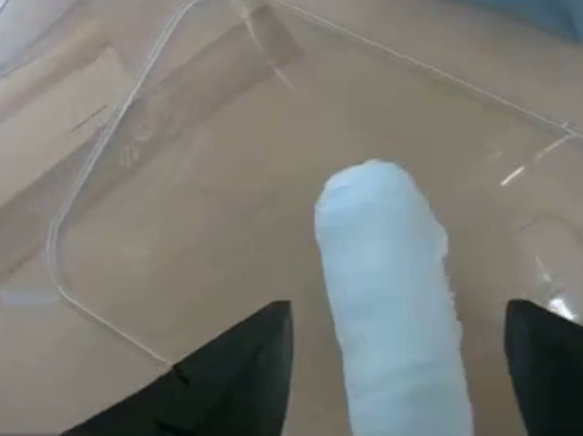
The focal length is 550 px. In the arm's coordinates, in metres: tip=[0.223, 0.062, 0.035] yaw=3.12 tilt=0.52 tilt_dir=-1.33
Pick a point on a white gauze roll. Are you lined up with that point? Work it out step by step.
White gauze roll: at (379, 234)
Spot straight below the gripper: (409, 317)
Gap right in the picture: about -0.006 m
Gap up in the picture: about 0.021 m
Picture right, in the arm's axes = (cos(yaw), sin(yaw)) = (cos(3.12), sin(3.12)) = (-1.000, 0.022)
Picture up, in the arm's axes = (-sin(yaw), cos(yaw)) = (-0.022, -1.000)
Move = gap right * picture right + gap up * picture up = -0.006 * (-1.000, 0.022) + 0.021 * (-0.022, -1.000) = (0.006, -0.021) m
Goal = tip + move = (0.223, 0.062) + (0.006, -0.021) = (0.229, 0.041) m
Distance to move = sqrt(0.006^2 + (-0.021)^2) = 0.022 m
Lined up (within 0.02 m)? 0.022 >= 0.02, so no
